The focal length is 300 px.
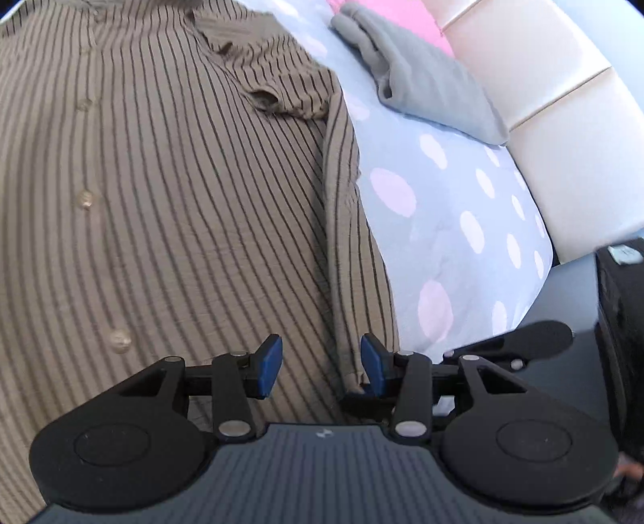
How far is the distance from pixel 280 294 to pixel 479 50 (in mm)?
1120

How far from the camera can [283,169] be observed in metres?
0.25

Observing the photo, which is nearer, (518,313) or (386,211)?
(386,211)

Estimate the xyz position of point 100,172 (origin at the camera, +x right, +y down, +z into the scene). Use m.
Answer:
(-0.161, -0.069, 0.164)

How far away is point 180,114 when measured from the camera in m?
0.21

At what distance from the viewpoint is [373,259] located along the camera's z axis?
268 millimetres

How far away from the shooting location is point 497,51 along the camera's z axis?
2.302 ft

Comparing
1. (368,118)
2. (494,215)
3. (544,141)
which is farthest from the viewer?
(544,141)

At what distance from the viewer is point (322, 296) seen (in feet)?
0.75

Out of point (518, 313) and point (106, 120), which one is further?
point (518, 313)

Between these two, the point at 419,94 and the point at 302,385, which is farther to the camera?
the point at 419,94

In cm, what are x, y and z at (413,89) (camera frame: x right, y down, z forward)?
(14.9, -30.0, 42.2)

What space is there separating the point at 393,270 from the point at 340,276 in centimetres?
7.8

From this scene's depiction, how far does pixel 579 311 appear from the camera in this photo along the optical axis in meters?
0.65

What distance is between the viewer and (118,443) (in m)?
0.04

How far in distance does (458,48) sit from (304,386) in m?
1.19

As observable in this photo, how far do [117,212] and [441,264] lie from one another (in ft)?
1.09

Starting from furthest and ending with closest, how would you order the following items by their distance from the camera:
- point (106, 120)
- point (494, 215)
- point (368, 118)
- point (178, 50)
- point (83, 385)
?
point (494, 215), point (368, 118), point (178, 50), point (106, 120), point (83, 385)

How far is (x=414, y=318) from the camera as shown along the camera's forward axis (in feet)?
0.94

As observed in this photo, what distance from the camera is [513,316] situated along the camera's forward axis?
417 mm

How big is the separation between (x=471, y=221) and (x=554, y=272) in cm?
54.1

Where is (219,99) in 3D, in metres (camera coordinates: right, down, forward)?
(-0.100, -0.162, 0.243)

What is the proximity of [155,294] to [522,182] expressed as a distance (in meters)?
0.92
